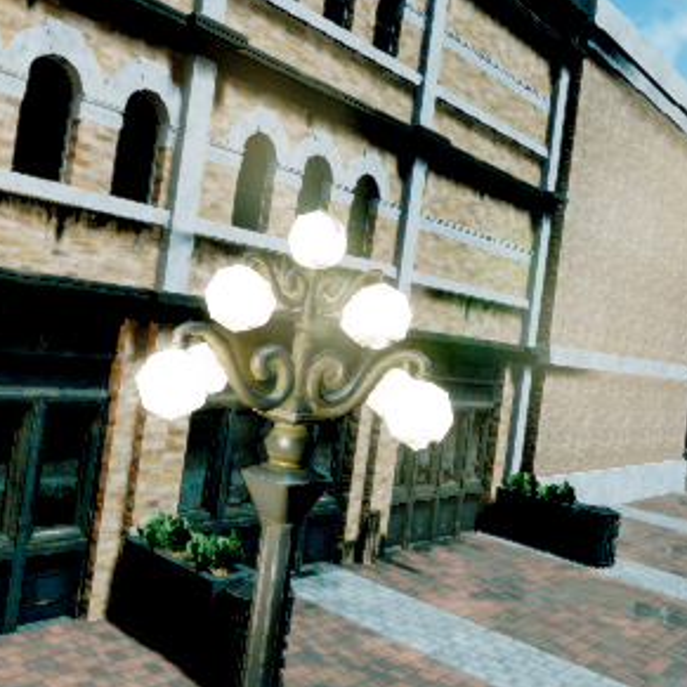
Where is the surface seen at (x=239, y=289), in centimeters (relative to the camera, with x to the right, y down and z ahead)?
(-38, -21, 278)

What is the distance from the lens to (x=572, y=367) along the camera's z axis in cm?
1569

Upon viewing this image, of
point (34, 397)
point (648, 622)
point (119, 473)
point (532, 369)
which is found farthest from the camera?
point (532, 369)

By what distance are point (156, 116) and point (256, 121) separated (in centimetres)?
123

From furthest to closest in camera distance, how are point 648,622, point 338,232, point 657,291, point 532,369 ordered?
1. point 657,291
2. point 532,369
3. point 648,622
4. point 338,232

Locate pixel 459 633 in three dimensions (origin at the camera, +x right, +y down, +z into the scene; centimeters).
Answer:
(133, 327, 867)

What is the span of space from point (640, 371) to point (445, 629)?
11.6 metres

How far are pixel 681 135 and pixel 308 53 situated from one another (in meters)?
13.6

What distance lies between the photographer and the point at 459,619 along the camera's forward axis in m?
9.11

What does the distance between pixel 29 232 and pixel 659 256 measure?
16.1 metres

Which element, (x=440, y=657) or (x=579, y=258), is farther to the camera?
(x=579, y=258)

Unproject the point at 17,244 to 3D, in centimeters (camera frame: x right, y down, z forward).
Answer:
(-292, -91, 685)

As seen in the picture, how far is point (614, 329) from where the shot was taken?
56.2ft

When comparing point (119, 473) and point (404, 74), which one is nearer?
point (119, 473)

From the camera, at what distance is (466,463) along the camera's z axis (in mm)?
13140

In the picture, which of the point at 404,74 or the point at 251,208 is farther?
the point at 404,74

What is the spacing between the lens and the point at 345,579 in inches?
396

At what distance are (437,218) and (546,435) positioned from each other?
231 inches

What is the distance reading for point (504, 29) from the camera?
1236 centimetres

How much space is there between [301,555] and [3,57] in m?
6.93

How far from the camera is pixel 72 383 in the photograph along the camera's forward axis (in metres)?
7.63

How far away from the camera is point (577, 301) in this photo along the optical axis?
612 inches

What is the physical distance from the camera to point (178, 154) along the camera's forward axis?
25.9 feet
